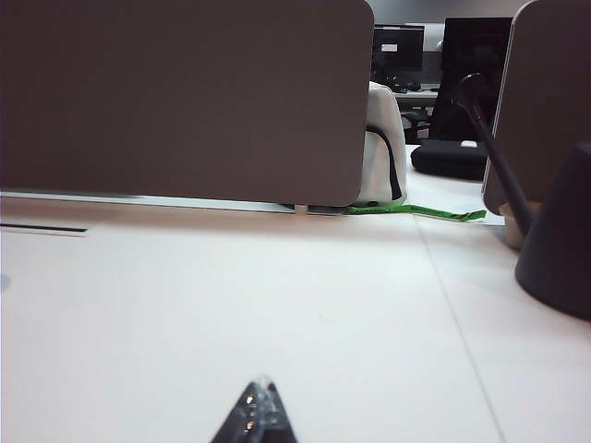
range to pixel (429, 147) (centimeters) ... 109.6
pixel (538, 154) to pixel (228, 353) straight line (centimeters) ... 56.6
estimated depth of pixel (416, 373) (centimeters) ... 36.9
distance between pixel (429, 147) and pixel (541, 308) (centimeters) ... 69.0
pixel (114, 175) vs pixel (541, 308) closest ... pixel (541, 308)
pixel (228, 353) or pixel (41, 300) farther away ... pixel (41, 300)
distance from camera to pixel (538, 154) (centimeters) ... 66.2
